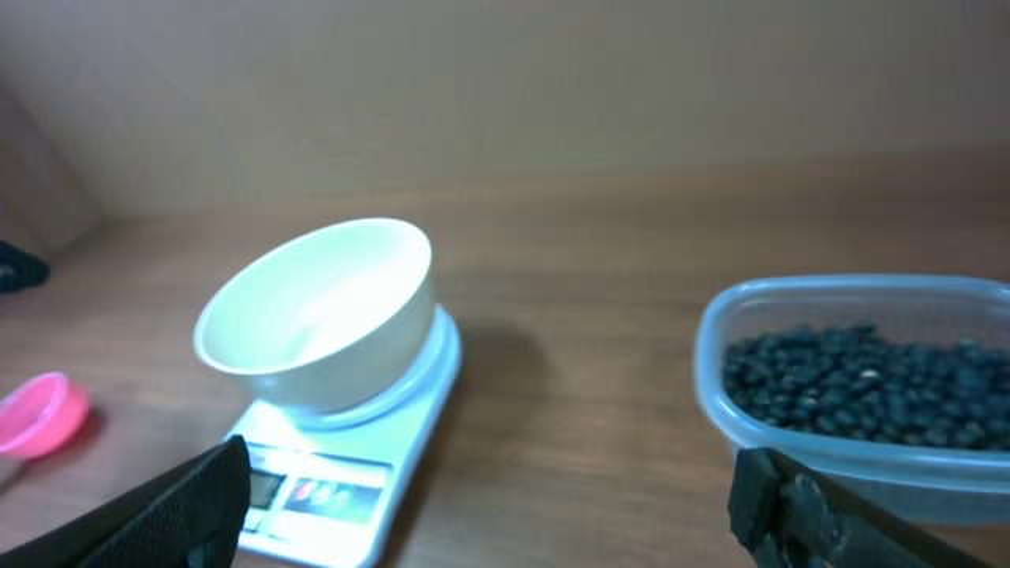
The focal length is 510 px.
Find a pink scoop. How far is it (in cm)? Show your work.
Location: (43, 411)
Edges: (44, 374), (44, 453)
Apparent size = 453 - 374 = 79 px
True size ≈ 7.1 cm
Depth = focal length · true size / apparent size = 510 · 7.1 / 79 = 45.8 cm
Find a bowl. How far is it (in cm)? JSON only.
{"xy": [313, 324], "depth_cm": 41.8}
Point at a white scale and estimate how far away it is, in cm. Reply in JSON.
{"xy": [335, 466], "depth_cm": 32.8}
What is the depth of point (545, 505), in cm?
29.8
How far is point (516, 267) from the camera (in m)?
0.50
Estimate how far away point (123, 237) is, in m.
0.84
